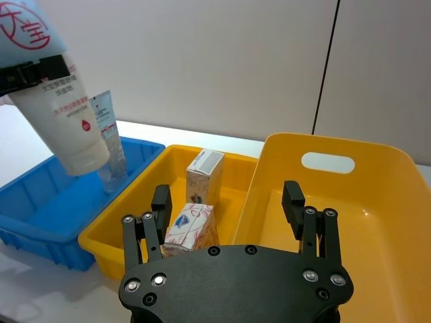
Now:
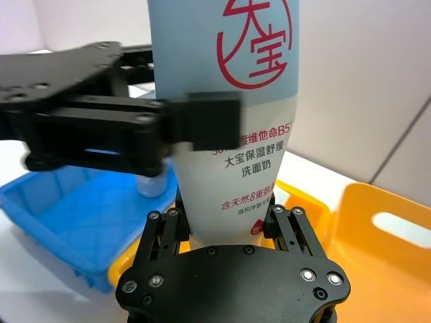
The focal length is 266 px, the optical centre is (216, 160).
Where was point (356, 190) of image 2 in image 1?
[277, 139]
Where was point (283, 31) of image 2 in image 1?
moved
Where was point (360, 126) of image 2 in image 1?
[282, 98]
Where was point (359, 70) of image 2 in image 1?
[264, 52]
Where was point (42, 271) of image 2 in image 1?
[25, 267]
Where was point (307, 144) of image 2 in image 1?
[247, 125]
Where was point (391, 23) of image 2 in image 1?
[272, 11]
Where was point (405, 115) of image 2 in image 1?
[310, 79]
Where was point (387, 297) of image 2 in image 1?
hidden
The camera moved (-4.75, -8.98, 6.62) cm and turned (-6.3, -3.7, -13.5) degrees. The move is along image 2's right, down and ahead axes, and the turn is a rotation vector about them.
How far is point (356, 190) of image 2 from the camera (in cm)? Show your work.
In image 1: (277, 139)
Lens distortion: small
Without the rotation = (277, 139) rotated by (6.3, 3.7, 13.5) degrees = (303, 126)
Disparity in y = 126 - 190 = -64 px
Pixels from centre = 126 - 160 = -34 px
Depth = (focal length × move down - pixels from centre × move ahead) / disparity = (266 × (-8.98) - (-34) × 6.62) / (-64) = (-2388.68 - (-225.08)) / (-64) = -2163.6 / (-64) = 33.8 cm
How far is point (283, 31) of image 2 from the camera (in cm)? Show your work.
In image 1: it moved, so can't triangulate
Estimated depth ≈ 9.5 cm
